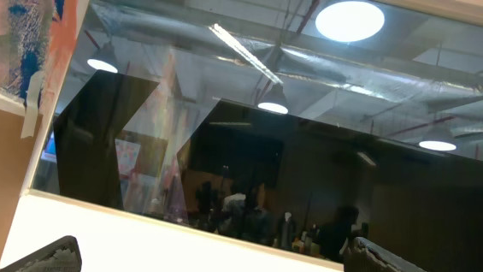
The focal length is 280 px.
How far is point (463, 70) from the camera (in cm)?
93.8
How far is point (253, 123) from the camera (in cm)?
90.5
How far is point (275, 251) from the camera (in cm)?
84.0
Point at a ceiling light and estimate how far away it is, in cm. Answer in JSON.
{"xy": [350, 20], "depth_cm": 92.9}
